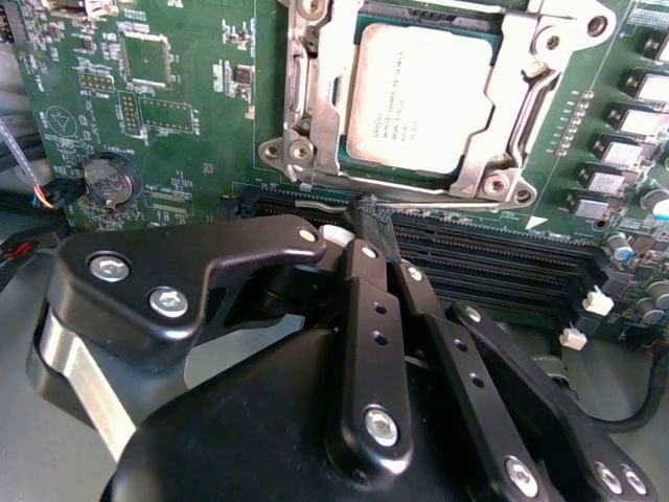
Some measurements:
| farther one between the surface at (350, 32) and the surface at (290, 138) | the surface at (290, 138) |
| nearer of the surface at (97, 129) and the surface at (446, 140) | the surface at (446, 140) |
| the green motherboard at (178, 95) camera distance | 0.15 m |
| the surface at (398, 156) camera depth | 0.14 m |
